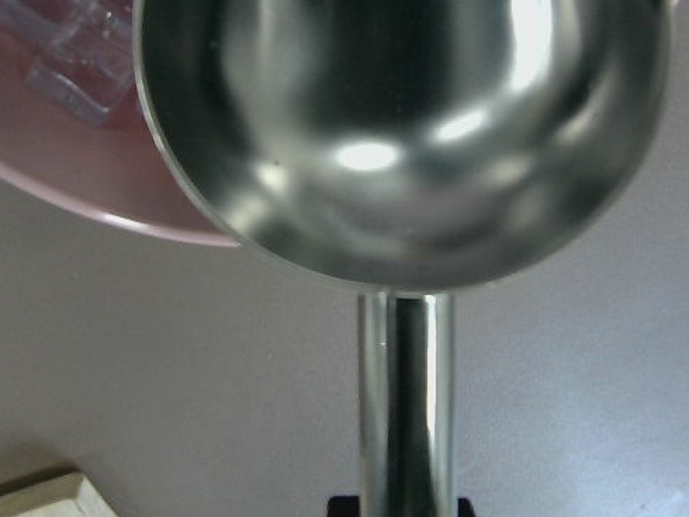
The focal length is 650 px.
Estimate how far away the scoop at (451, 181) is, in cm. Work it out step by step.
True span ≈ 8.8 cm
Opposite edges: (180, 181), (625, 181)
Span in the image = 625 - 180 = 445 px
Depth = focal length · true span / span in the image = 650 · 8.8 / 445 = 12.9 cm
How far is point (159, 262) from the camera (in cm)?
26.4
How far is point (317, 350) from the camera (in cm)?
29.4
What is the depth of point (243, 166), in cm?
12.4
